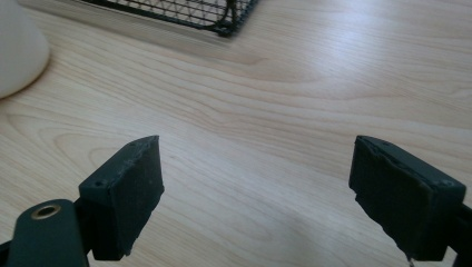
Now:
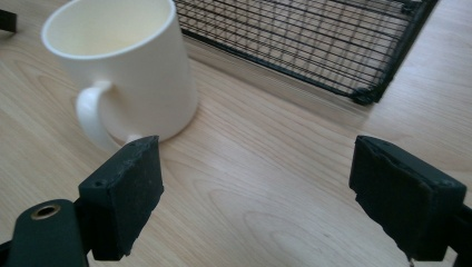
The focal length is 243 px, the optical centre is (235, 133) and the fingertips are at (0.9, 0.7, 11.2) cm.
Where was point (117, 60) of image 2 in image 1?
out of view
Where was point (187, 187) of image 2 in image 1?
[31, 137]
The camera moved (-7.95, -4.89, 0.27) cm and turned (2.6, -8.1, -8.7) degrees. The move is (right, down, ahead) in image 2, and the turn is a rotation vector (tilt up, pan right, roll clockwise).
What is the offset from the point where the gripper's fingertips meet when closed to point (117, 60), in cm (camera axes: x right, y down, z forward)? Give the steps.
Same point in image 1: out of view, so can't triangulate
Depth ≈ 13.1 cm
Right of the camera = (x - centre x) · depth / focal length = (117 - 235) · 13.1 / 243 = -6.4 cm
Down from the camera = (y - centre y) · depth / focal length = (60 - 133) · 13.1 / 243 = -3.9 cm
From the fingertips = (right, down, depth) - fingertips = (-6.4, -3.9, 13.1) - (0.9, 0.7, 11.2) = (-7.3, -4.6, 1.9) cm
If I closed now, would that point be between the fingertips? no
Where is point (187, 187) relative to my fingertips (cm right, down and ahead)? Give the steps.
Same point in image 1: (31, 137)
Lens distortion: small
Corrected for the turn = (31, 137) rotated by (-2.6, 8.1, 8.7) degrees = (84, 122)
Disparity in x = 84 - 187 = -103 px
Pixels from centre = 84 - 235 = -151 px
Depth = (focal length · move right - pixels from centre · move ahead) / disparity = (243 · (-7.95) - (-151) · 0.27) / (-103) = (-1931.85 - (-40.77)) / (-103) = -1891.08 / (-103) = 18.4 cm
Right of the camera = (x - centre x) · depth / focal length = (187 - 235) · 18.4 / 243 = -3.6 cm
Down from the camera = (y - centre y) · depth / focal length = (187 - 133) · 18.4 / 243 = 4.1 cm
From the fingertips = (right, down, depth) - fingertips = (-3.6, 4.1, 18.4) - (0.9, 0.7, 11.2) = (-4.5, 3.4, 7.2) cm
If I closed now, would that point be between the fingertips? no
